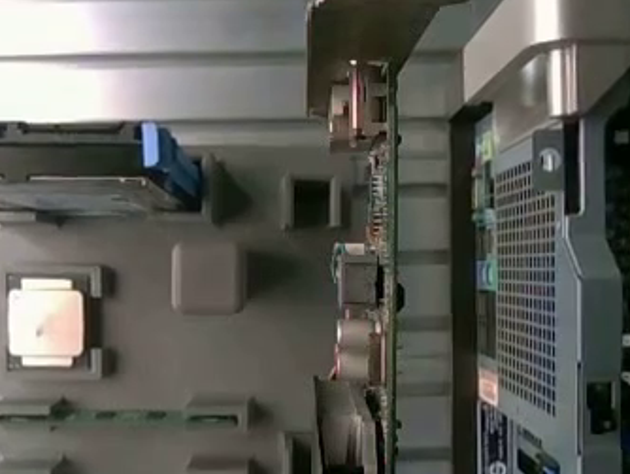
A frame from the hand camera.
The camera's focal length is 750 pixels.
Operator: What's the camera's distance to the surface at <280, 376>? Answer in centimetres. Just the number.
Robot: 43.4
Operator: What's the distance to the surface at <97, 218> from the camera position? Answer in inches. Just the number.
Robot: 17.0
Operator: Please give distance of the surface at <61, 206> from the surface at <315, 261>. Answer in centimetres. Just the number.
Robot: 14.6
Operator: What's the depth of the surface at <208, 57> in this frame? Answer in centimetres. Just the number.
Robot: 44.6
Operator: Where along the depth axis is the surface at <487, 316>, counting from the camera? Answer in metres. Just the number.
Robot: 0.404
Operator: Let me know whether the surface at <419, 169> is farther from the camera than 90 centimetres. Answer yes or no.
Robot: No
